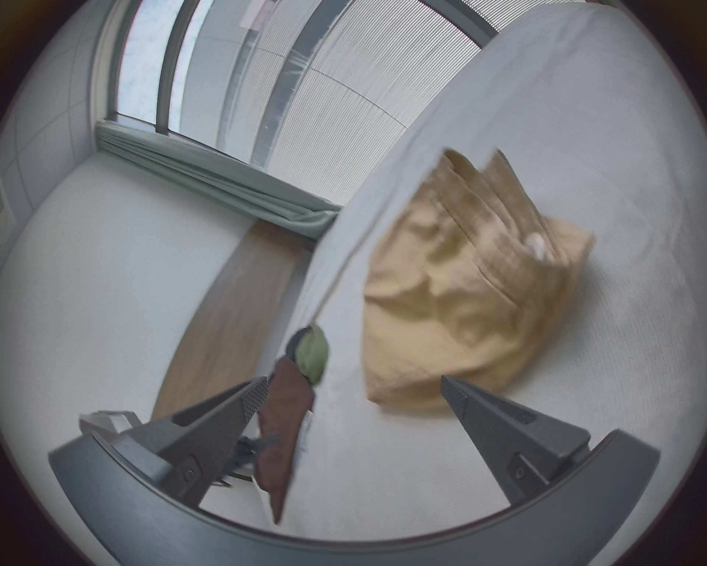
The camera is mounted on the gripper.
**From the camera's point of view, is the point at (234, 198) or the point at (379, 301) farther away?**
the point at (234, 198)

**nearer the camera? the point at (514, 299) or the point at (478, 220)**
the point at (514, 299)

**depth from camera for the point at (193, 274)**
approx. 876 mm

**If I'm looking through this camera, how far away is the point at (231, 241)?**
approx. 1089 mm

